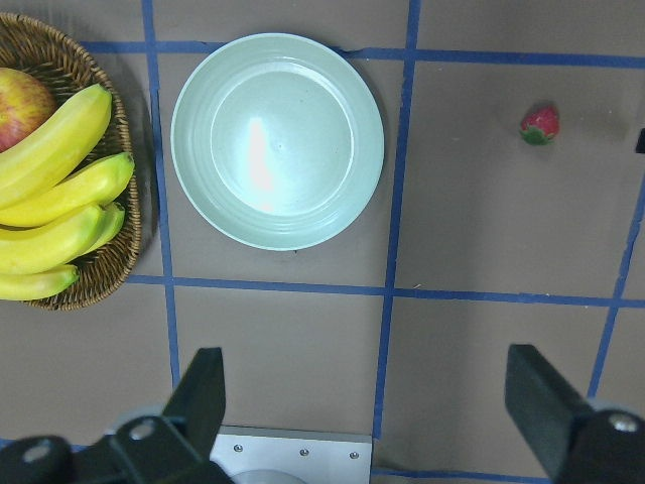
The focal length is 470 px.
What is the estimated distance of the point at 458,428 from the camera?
1.826 ft

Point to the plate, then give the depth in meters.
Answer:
(277, 141), 0.449 meters

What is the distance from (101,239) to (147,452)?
1.284ft

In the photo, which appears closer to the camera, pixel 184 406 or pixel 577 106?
pixel 184 406

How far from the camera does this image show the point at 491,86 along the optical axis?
0.432 meters

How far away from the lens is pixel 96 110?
0.397 m

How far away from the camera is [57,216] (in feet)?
1.382

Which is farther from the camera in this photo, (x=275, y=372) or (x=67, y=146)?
(x=275, y=372)

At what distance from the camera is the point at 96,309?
1.725ft

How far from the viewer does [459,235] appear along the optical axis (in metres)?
0.479

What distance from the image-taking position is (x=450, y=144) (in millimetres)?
450

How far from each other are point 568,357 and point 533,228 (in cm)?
16.0

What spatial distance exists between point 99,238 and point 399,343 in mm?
324

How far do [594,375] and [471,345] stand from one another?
14.4 centimetres

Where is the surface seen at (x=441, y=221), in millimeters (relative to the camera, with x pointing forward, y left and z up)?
(475, -112, 20)

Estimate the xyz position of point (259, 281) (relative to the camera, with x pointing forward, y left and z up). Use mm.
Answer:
(506, 76, -44)

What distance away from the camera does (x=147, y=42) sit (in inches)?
17.04

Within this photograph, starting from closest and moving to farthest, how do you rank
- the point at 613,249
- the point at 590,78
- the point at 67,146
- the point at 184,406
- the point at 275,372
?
the point at 184,406 < the point at 67,146 < the point at 590,78 < the point at 613,249 < the point at 275,372
